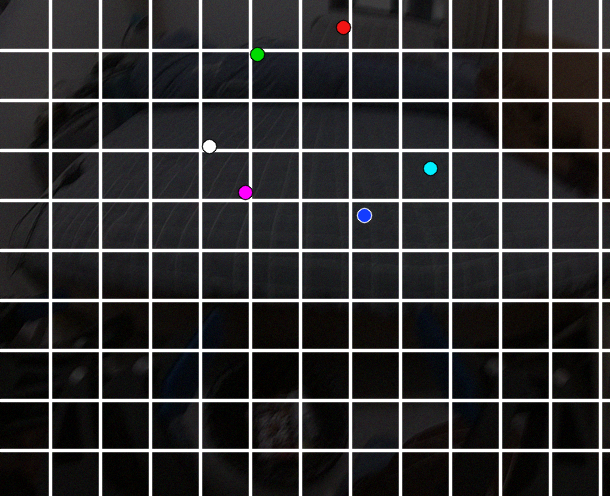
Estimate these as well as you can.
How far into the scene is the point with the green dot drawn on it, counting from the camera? 85.1 centimetres
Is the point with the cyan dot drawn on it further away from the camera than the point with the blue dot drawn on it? yes
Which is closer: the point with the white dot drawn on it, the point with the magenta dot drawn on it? the point with the magenta dot drawn on it
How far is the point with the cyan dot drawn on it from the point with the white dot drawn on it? 55.3 centimetres
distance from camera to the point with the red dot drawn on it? 93.9 centimetres
